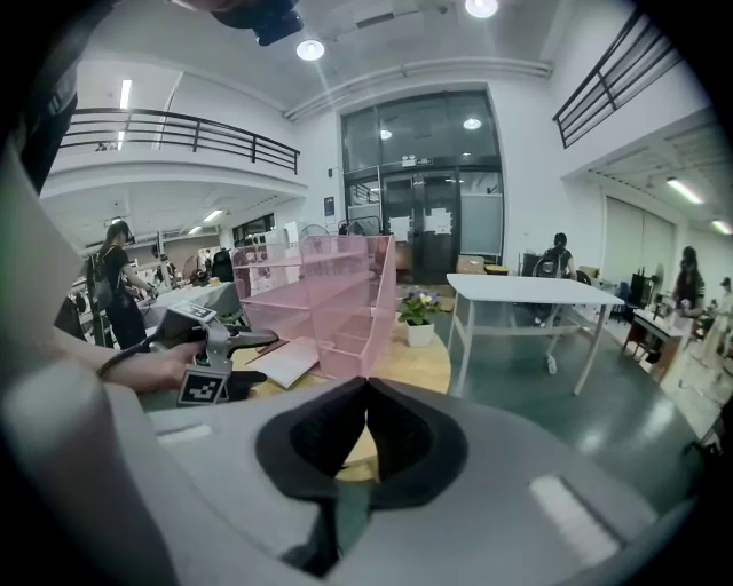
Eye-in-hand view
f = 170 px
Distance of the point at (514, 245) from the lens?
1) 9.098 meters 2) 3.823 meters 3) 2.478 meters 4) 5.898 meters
3) 2.478 meters

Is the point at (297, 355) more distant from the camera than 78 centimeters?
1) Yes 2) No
2) No

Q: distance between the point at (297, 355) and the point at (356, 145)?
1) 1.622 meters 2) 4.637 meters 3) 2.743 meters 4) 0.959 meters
2) 4.637 meters

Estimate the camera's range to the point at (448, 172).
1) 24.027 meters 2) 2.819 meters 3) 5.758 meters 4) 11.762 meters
2) 2.819 meters

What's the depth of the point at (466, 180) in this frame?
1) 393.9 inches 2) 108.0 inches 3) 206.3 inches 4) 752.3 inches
2) 108.0 inches

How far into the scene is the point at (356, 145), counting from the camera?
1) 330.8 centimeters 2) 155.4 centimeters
1) 330.8 centimeters

